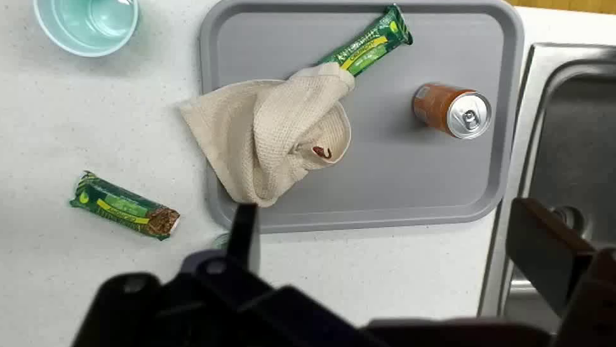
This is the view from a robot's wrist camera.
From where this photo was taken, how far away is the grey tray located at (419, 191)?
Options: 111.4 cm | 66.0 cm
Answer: 66.0 cm
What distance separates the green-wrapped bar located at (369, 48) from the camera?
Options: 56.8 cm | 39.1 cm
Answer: 56.8 cm
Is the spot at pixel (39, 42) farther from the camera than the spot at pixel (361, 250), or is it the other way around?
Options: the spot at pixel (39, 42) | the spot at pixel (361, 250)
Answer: the spot at pixel (361, 250)
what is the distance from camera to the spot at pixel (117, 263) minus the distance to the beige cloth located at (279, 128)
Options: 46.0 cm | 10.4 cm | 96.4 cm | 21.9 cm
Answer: 10.4 cm
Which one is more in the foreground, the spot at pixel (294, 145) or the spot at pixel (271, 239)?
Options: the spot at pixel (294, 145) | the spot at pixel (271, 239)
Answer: the spot at pixel (294, 145)
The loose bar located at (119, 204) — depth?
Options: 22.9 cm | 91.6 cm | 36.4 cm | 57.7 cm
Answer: 57.7 cm
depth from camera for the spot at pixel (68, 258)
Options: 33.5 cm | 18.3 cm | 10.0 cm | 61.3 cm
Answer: 61.3 cm
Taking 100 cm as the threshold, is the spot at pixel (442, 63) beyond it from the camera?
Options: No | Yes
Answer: No
